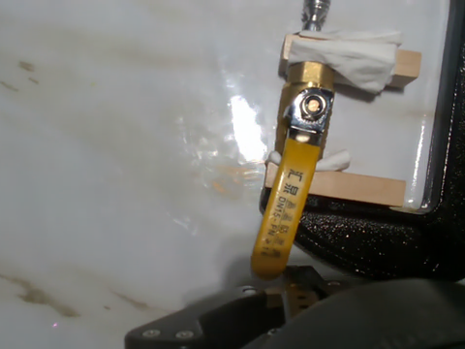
### Check whether the width of the yellow lever handle is under 40 millimeters. Format: JSON
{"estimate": true}

### What's the physical length of the yellow lever handle? Give it in mm. Format: JSON
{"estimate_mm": 68}

